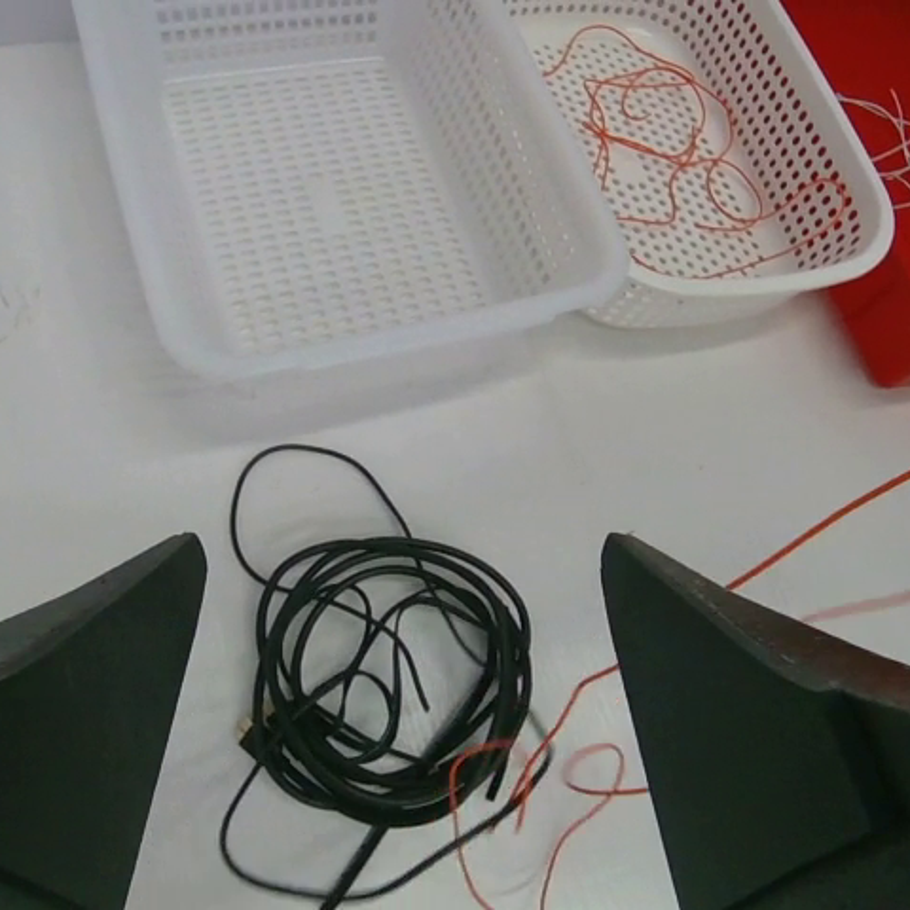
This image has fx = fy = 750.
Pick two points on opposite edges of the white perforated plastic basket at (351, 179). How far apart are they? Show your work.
Real span ≈ 26.7 cm
Edge pixels: (122, 196), (559, 117)
Span in the image = sqrt((559 - 122)^2 + (196 - 117)^2) = 444 px
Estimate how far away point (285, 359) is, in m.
0.365
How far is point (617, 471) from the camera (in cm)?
48.8
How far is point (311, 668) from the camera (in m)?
0.410
